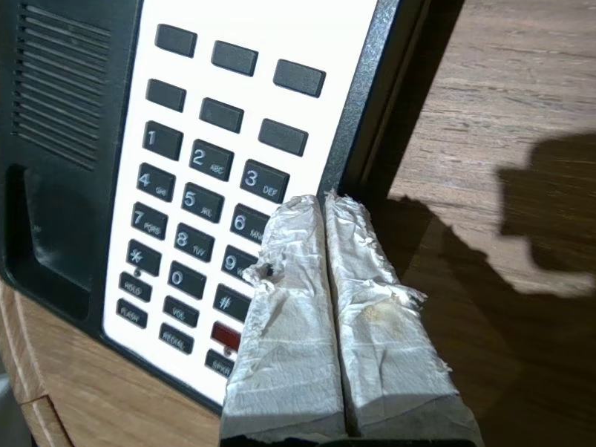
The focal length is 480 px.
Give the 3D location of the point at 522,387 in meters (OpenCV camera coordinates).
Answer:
(0.070, 0.051, 0.148)

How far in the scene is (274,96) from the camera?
0.125m

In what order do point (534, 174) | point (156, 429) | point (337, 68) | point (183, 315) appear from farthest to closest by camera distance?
point (156, 429) → point (183, 315) → point (534, 174) → point (337, 68)

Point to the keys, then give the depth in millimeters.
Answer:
[188, 193], 145 millimeters

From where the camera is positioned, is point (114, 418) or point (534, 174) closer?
point (534, 174)

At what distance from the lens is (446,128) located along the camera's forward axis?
0.146 metres

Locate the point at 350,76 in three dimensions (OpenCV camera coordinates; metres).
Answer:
(0.012, -0.035, 0.115)

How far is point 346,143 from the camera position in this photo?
11.9cm

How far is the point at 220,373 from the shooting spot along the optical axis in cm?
15.7

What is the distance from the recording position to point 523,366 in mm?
147

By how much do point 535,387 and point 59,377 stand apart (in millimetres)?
213

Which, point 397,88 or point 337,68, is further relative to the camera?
point 397,88

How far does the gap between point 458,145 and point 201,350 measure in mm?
106

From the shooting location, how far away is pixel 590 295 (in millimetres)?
136

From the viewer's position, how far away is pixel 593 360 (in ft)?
0.455

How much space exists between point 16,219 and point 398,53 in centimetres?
16.4

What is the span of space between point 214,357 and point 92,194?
71mm

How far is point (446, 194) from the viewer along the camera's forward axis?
0.486 ft
